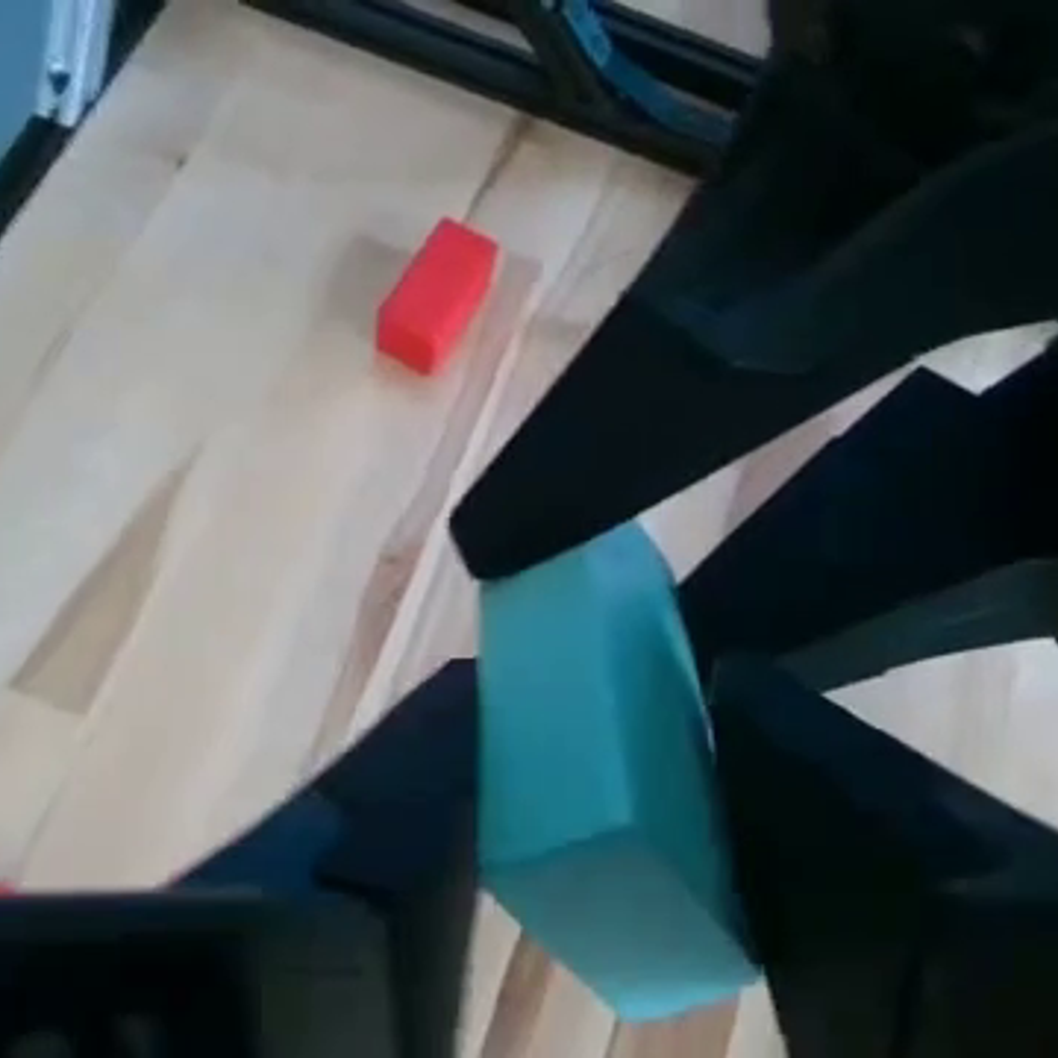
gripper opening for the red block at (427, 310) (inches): 1.4
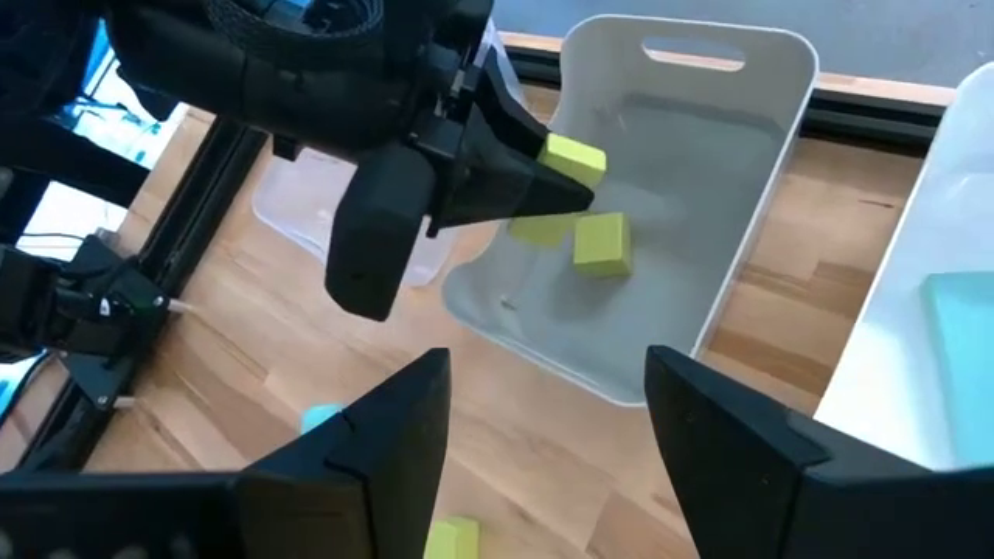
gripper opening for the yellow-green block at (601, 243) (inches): 1.3
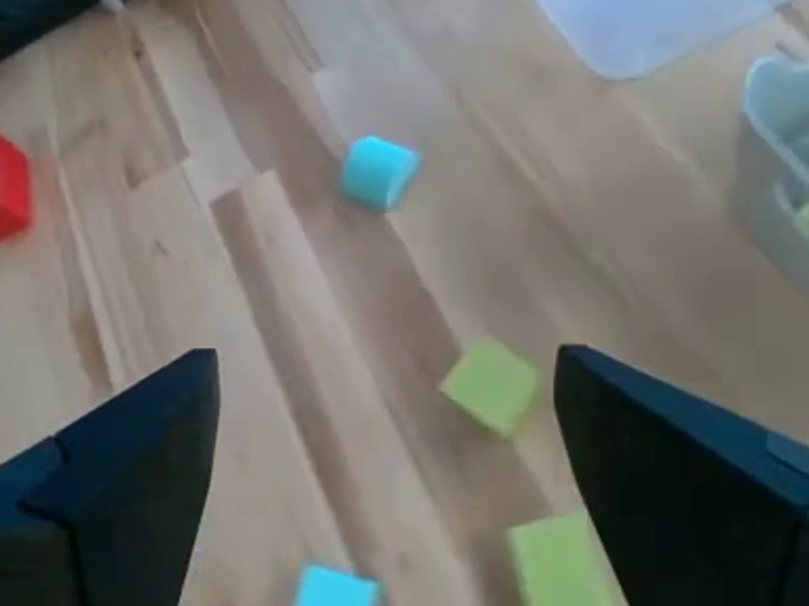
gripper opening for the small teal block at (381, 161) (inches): 1.4
